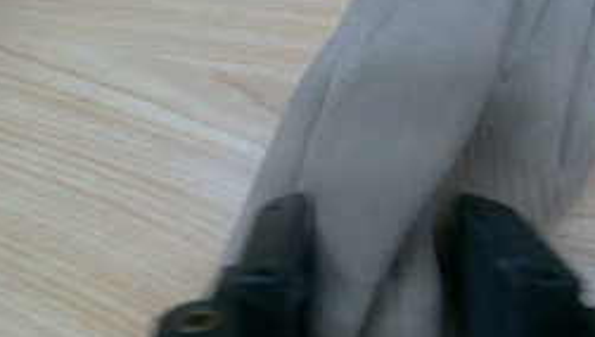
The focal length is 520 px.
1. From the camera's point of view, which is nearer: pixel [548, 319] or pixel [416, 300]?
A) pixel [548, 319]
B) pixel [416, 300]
A)
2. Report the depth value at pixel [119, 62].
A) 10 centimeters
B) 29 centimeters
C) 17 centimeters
C)
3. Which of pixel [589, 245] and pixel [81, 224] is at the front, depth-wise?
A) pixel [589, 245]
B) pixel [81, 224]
A)
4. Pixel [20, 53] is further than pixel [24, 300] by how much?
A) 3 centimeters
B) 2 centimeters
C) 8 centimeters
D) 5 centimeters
D)
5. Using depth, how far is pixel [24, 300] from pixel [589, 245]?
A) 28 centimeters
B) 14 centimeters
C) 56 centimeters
B)
